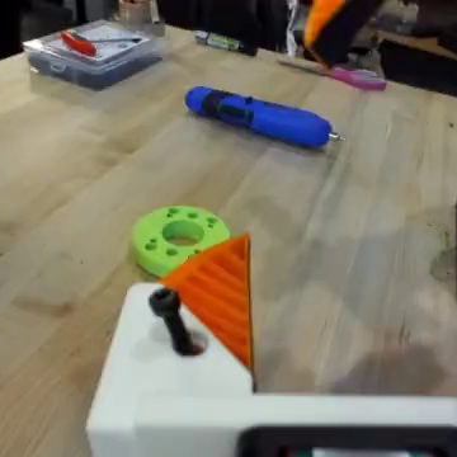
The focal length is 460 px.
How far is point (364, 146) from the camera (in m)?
0.653
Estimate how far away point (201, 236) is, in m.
0.426
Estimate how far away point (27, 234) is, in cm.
41.3
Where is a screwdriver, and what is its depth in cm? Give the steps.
Pixel: (260, 117)
Opposite edges: (256, 132), (265, 102)
Size in the image = sqrt((265 - 256)^2 + (132 - 102)^2) = 31 px
Physical size ≈ 4.1 cm
Depth = focal length * physical size / size in the image = 460 * 4.1 / 31 = 60.8 cm
